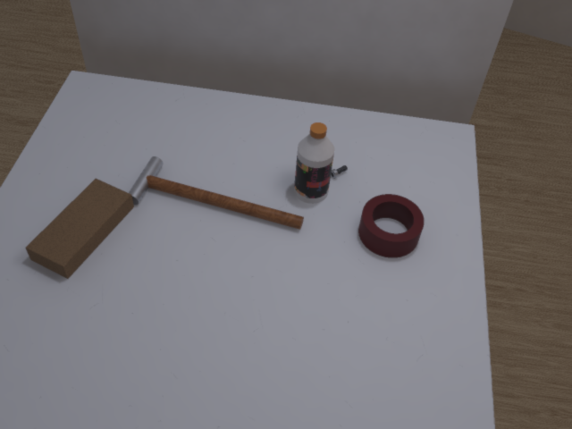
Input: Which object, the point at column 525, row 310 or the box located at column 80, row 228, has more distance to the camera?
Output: point at column 525, row 310
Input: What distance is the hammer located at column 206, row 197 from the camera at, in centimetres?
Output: 118.6
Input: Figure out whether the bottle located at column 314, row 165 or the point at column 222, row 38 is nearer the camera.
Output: bottle located at column 314, row 165
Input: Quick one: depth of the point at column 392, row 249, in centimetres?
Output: 112.5
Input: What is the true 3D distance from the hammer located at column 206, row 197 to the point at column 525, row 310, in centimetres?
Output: 135.3
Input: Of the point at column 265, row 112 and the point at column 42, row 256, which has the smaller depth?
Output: point at column 42, row 256
